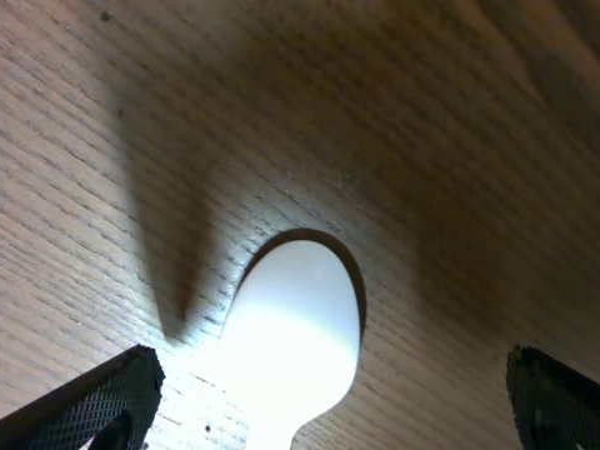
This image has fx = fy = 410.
**Question:** Looking at this photo, what's the depth of the spot at pixel (56, 198) in cm? Digits only.
**Answer:** 9.5

**Question:** Looking at this photo, what's the depth of the spot at pixel (54, 289) in cm? Digits only.
**Answer:** 10.4

**Question:** Looking at this photo, what's the depth of the spot at pixel (485, 30) in cm? Digits only.
**Answer:** 7.4

**Question:** Looking at this photo, what's the depth of the spot at pixel (340, 284) in cm? Digits only.
**Answer:** 9.3

